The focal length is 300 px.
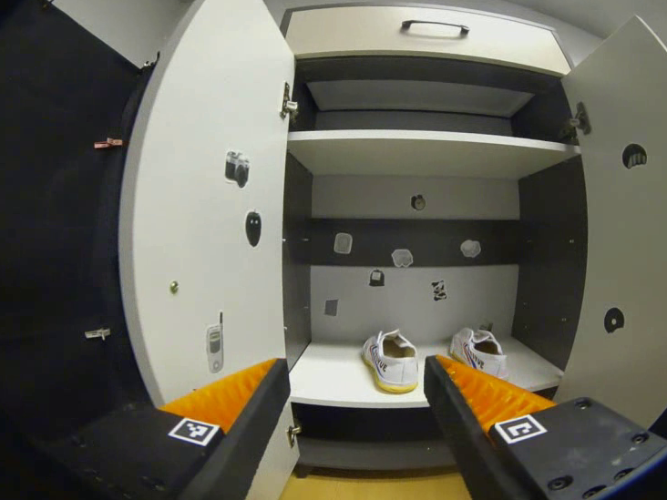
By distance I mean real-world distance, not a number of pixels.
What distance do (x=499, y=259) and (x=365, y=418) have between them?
518 mm

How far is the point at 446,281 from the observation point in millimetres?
612

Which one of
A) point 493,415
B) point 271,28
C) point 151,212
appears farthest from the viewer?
point 271,28

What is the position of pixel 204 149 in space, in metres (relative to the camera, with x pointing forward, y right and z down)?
(0.204, -0.105, -0.088)

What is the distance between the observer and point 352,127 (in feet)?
2.051

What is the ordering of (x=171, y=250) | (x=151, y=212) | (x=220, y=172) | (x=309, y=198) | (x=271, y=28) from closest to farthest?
(x=151, y=212) → (x=171, y=250) → (x=220, y=172) → (x=271, y=28) → (x=309, y=198)

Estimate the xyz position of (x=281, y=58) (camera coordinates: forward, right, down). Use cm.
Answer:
(32.0, -8.0, -29.9)

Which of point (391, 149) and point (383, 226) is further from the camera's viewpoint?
point (383, 226)

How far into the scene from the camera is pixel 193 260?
0.205 meters

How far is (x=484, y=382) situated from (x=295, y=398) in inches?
14.87

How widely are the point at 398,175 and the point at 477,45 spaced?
35.7 centimetres

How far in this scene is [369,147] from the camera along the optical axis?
43.4 centimetres

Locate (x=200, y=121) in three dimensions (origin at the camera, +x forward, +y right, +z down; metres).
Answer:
(0.191, -0.106, -0.110)

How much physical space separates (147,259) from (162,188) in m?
0.053

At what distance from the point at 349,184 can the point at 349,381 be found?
45.6cm

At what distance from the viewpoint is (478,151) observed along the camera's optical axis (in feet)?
1.335

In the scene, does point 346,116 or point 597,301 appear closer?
point 597,301

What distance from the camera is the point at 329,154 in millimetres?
476

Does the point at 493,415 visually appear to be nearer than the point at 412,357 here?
Yes

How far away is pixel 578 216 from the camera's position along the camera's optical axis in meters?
0.349

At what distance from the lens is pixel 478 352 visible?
0.416 metres

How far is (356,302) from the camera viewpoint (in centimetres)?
64.4

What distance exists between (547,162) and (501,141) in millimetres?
143
